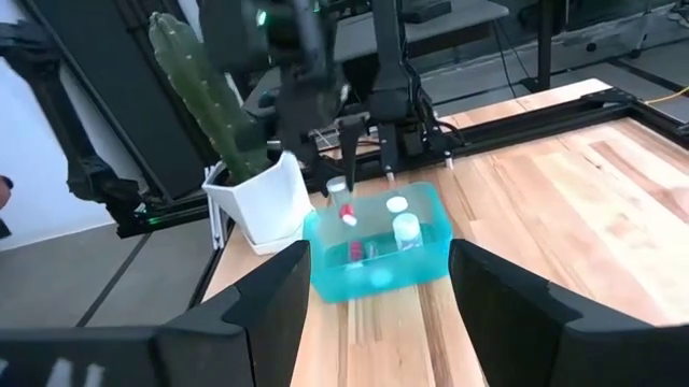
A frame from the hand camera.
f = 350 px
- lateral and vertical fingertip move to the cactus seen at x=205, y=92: Left: 20.0 cm, then up: 2.1 cm
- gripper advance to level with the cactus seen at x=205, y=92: 36.9 cm
